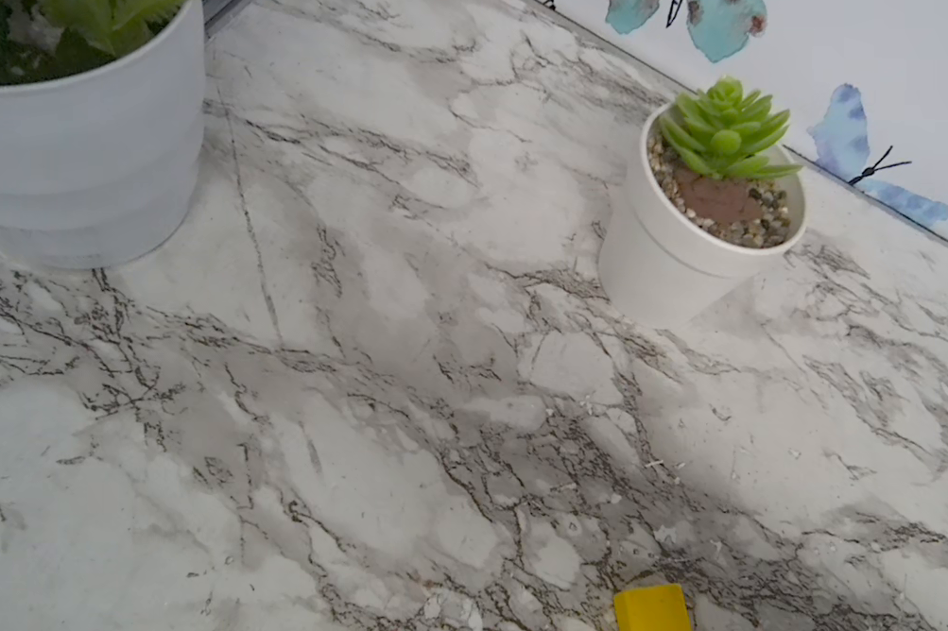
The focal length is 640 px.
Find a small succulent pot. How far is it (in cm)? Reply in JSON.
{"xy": [672, 265], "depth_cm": 31.6}
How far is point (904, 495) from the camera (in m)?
0.368
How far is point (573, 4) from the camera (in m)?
0.490
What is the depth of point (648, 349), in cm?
36.3
